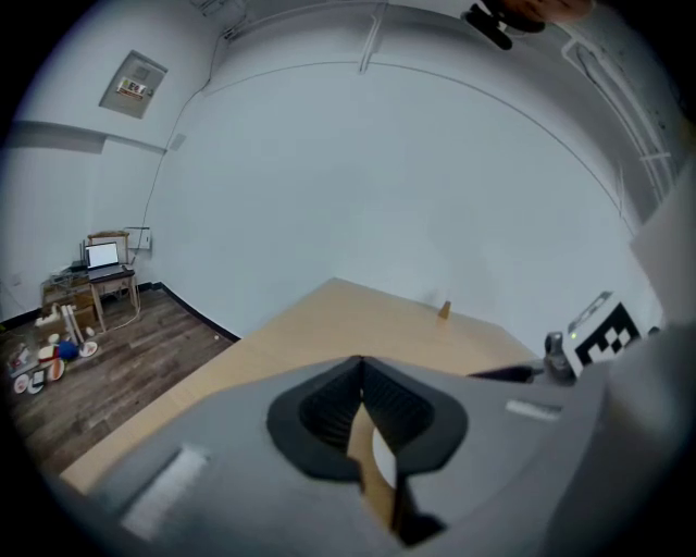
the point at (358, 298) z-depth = 59.4 centimeters
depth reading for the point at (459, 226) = 64.6 centimeters
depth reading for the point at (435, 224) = 66.3 centimeters
